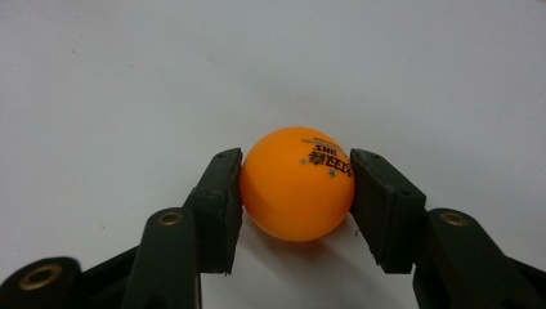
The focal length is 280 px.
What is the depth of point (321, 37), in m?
0.153
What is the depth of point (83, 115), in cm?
13.7
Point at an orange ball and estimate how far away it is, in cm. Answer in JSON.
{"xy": [296, 171], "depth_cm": 7.1}
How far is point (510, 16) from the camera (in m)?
0.157
